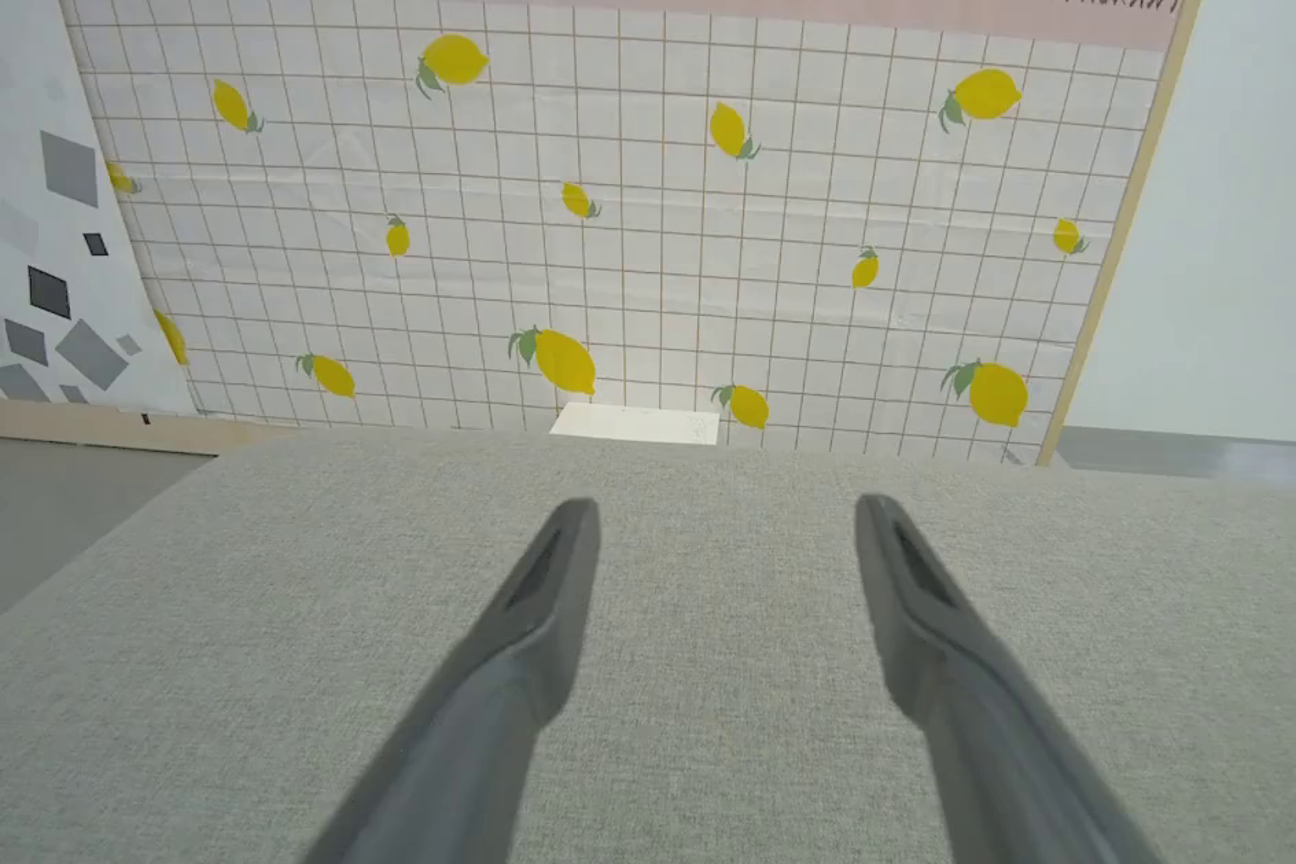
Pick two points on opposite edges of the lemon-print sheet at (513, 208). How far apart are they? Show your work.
Actual size ≈ 124.6 cm
Edge pixels: (135, 189), (1108, 240)
Size in the image = √((1108 - 135)² + (240 - 189)²) = 974 px
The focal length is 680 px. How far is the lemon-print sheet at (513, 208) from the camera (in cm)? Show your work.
Depth = focal length · actual size / size in the image = 680 · 124.6 / 974 = 87.0 cm
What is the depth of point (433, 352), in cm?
95.2
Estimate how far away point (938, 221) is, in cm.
81.5
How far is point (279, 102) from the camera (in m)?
0.80
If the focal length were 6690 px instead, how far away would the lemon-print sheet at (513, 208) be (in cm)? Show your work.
Depth = focal length · actual size / size in the image = 6690 · 124.6 / 974 = 855.8 cm
